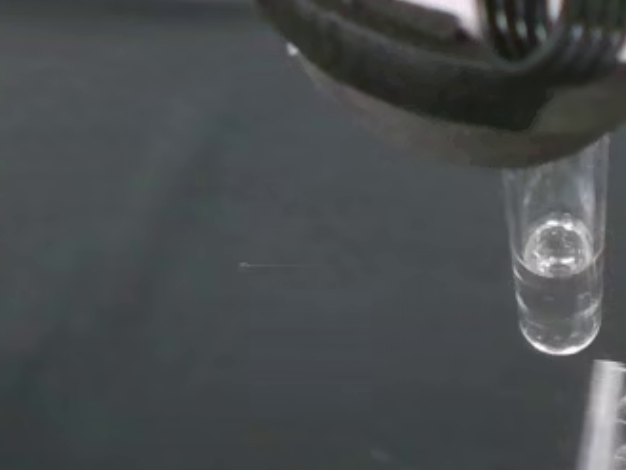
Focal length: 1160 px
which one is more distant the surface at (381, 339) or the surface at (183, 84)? the surface at (183, 84)
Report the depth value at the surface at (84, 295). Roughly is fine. 48 cm
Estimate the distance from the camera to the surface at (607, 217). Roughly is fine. 45 cm
